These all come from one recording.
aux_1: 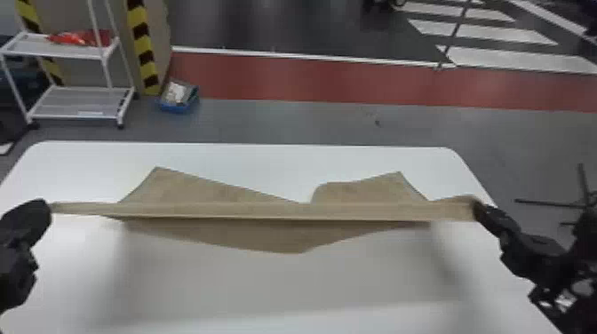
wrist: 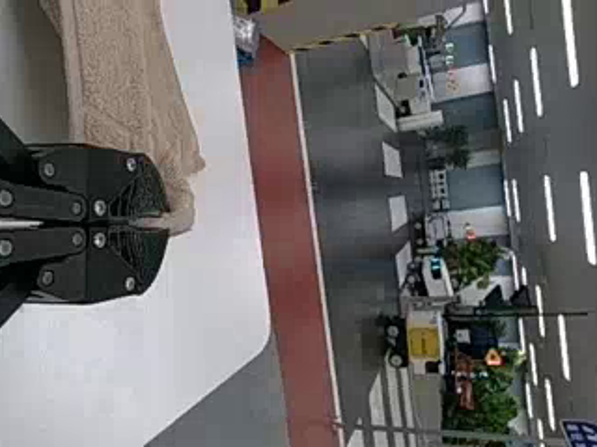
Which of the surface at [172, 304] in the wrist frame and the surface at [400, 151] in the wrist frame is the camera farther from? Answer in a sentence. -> Comparing the surface at [400, 151] in the wrist frame and the surface at [172, 304] in the wrist frame, the more distant object is the surface at [400, 151] in the wrist frame.
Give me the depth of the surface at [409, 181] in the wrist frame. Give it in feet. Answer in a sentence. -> The surface at [409, 181] in the wrist frame is at a depth of 30.4 ft.
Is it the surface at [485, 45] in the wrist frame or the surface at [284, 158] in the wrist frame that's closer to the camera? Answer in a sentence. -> Comparing the surface at [485, 45] in the wrist frame with the surface at [284, 158] in the wrist frame, the nearer to the camera is the surface at [284, 158] in the wrist frame.
